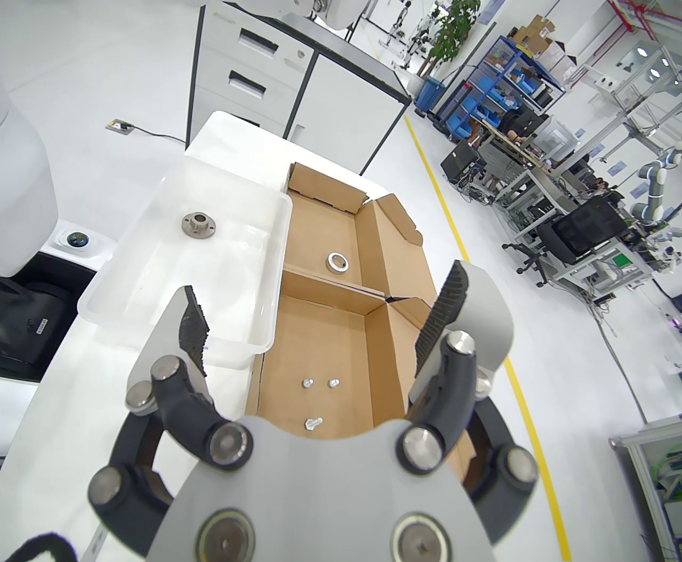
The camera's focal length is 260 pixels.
Query: Along the camera's viewing axis, how much farther is pixel (x=511, y=273) than pixel (x=457, y=528)? A rough figure will do.
Result: Roughly 2.7m.
Query: Give the depth of pixel (x=594, y=284) relative to the camera. A rough figure will do.
Result: It's about 3.4m away.
Query: i need the depth for pixel (x=432, y=16)
A rough figure will do.
Result: About 4.8m from the camera.
Query: So how far is pixel (x=70, y=421) from pixel (x=457, y=528)? A rough figure will do.
Result: Looks like 0.4m.
Query: how far away is pixel (x=468, y=187) from the camera in this shot
A rough figure will do.
Result: Close to 3.7m.
Query: How far is pixel (x=397, y=341) from where the picture was taken? A rough figure will do.
Result: About 0.4m from the camera.
